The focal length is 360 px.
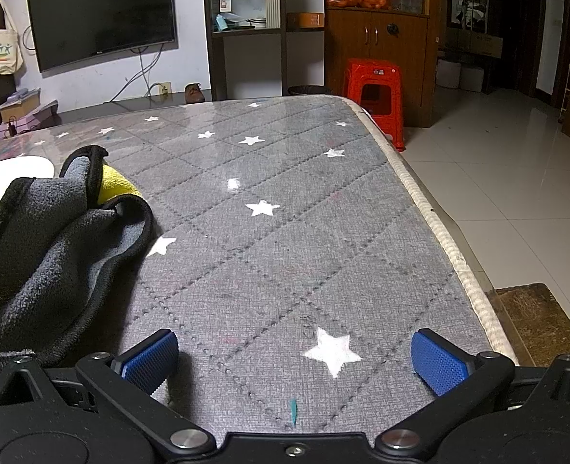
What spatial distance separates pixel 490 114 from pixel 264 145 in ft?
10.454

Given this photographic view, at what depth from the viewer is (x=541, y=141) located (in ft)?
7.490

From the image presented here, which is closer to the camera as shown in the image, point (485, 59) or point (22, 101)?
point (22, 101)

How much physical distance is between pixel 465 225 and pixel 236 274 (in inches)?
56.47

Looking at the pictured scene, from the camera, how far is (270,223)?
0.234 meters

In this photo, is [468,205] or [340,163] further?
[468,205]

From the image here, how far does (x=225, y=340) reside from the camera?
15.8 centimetres

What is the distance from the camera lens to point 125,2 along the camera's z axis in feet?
5.643

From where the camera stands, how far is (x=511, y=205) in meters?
1.506

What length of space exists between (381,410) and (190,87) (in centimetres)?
198.8

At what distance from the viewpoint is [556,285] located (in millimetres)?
1067

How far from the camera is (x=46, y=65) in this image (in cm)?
188.9

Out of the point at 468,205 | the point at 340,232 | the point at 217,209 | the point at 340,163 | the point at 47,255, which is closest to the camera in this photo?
the point at 47,255

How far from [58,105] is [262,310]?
2.691 metres

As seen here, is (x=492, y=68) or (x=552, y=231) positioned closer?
(x=552, y=231)

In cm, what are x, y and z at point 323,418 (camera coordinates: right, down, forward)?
(1.4, 7.1, 12.4)

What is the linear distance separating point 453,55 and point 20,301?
4.084 metres

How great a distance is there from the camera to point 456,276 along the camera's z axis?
186 mm

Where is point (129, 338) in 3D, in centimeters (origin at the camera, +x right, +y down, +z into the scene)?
(-7.6, 5.1, 15.8)

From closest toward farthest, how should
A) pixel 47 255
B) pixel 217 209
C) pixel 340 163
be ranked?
pixel 47 255, pixel 217 209, pixel 340 163

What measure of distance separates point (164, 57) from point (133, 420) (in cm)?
236.4

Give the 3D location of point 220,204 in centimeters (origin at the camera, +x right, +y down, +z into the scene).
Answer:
(-4.6, -2.0, 25.6)

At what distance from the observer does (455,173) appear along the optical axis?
1778 mm
